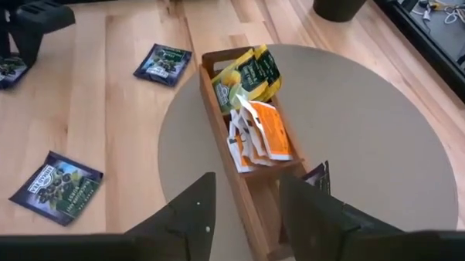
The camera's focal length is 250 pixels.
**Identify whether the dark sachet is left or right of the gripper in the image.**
right

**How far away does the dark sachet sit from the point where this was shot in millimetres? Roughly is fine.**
~219 mm

